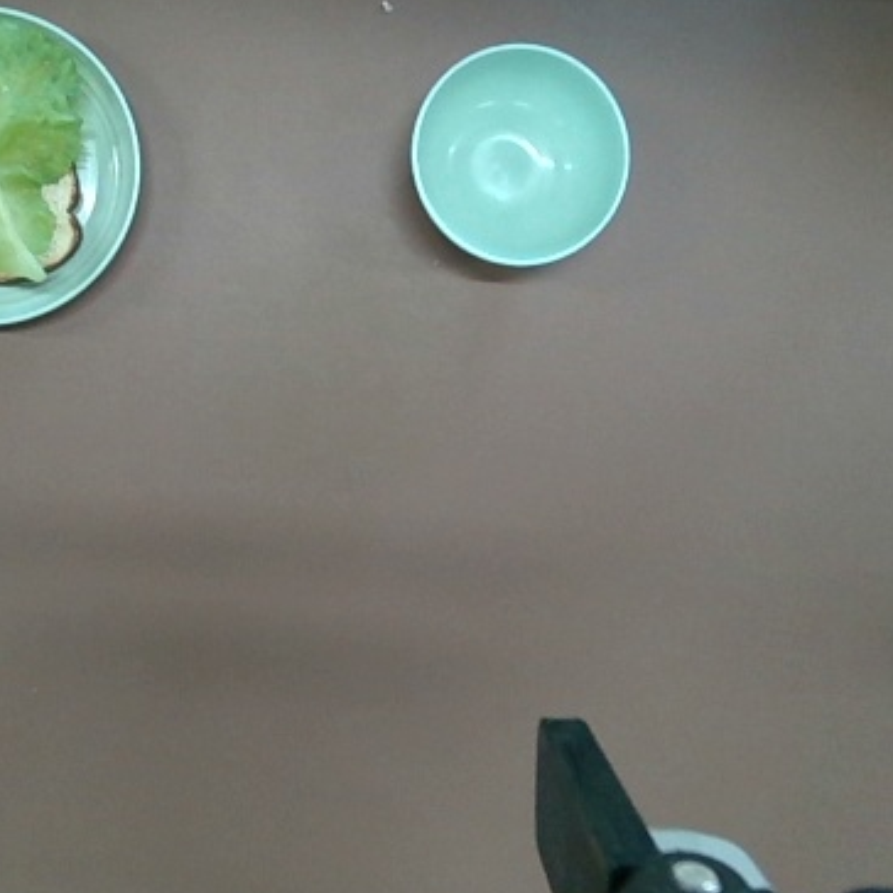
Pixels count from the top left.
For the green bowl at pixel (521, 131), the width is 13.4 centimetres.
Relative to the camera, the green bowl at pixel (521, 131) sits at a depth of 61.5 centimetres.
